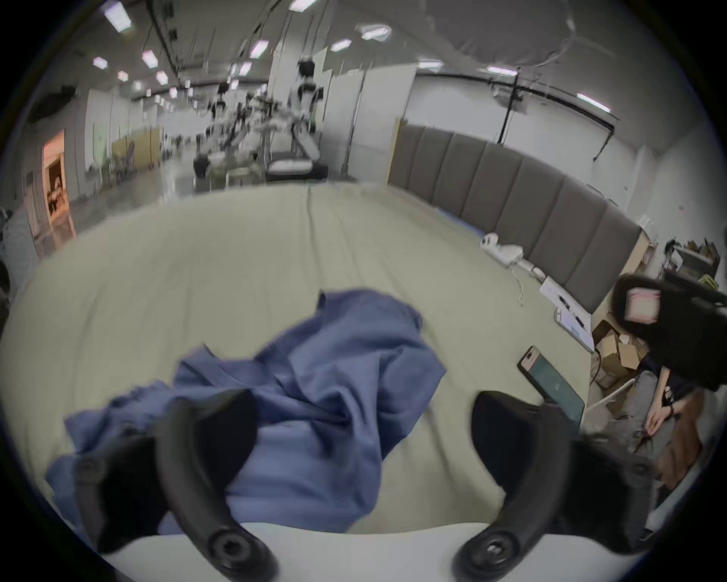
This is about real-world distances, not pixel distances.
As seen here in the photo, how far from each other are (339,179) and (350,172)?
0.655 ft

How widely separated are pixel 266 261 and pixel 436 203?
0.790 meters

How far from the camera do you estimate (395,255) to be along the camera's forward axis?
440 mm

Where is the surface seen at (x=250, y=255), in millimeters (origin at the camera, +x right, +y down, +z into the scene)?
(-203, -64, 346)

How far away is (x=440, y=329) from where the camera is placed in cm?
29.9

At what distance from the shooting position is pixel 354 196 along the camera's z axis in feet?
2.486

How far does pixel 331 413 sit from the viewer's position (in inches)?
5.13

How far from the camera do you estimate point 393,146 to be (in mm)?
957

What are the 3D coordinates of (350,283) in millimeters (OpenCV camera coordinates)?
(-22, -14, 339)

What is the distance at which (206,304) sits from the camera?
24.4cm

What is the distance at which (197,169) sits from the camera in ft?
7.555

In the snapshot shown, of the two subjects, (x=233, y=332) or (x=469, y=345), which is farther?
(x=469, y=345)

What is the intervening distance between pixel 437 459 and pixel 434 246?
471mm

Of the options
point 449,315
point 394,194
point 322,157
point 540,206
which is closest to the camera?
point 449,315

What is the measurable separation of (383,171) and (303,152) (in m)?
1.018

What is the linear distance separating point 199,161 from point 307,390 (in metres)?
3.853

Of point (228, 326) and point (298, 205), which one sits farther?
point (298, 205)

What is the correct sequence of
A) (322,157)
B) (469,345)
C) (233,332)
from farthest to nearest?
(322,157), (469,345), (233,332)

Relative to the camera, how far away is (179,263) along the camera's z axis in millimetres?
291

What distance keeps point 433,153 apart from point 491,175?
290mm

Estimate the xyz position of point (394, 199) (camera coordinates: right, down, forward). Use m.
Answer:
(0.125, -0.374, 0.816)

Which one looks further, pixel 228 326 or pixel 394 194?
pixel 394 194

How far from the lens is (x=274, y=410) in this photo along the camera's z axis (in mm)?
132
